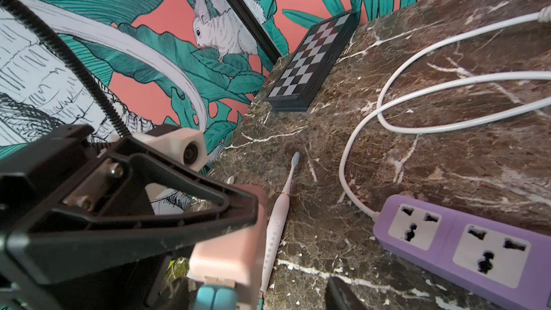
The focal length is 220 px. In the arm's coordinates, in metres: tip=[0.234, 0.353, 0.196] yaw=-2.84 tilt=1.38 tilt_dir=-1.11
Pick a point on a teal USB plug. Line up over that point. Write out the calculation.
Teal USB plug: pixel (212, 301)
Spot straight below the gripper: (256, 286)
Gap right in the picture ≈ -0.005 m
Gap up in the picture ≈ -0.010 m
Picture right, in the arm's axes = (cos(yaw), sin(yaw)) = (cos(-2.84), sin(-2.84)) = (-0.955, -0.297)
Picture up, in the arm's axes = (-sin(yaw), cos(yaw)) = (0.297, -0.955)
Move = gap right · picture right + gap up · picture up = -0.005 · (-0.955, -0.297) + (-0.010) · (0.297, -0.955) = (0.002, 0.011) m
Target = tip + move = (0.234, 0.353) + (0.002, 0.011) = (0.236, 0.364) m
Distance to move = √(0.002² + 0.011²) = 0.011 m
Lined up already (within 0.02 m)? 0.011 < 0.02, so yes
